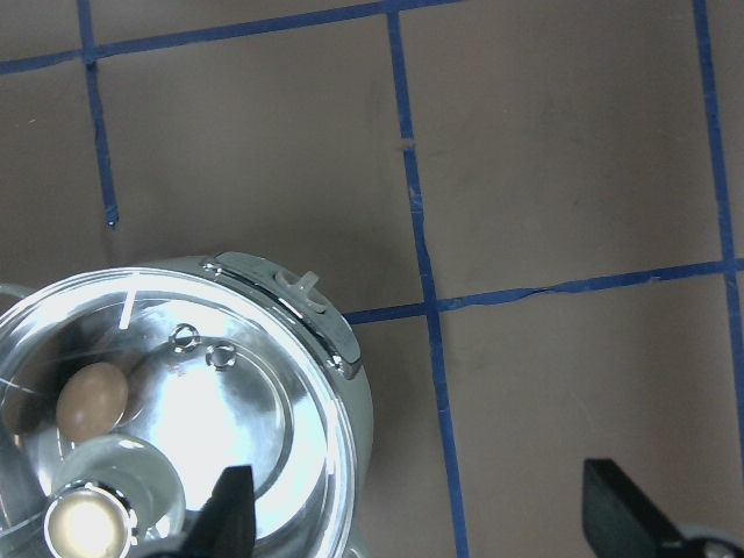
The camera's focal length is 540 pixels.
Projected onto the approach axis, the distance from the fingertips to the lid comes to 0.232 m.
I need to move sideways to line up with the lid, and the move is 0.155 m to the left.
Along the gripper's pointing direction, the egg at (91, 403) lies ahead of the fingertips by 0.197 m.
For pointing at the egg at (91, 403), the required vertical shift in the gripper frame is down.
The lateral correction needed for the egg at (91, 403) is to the left.
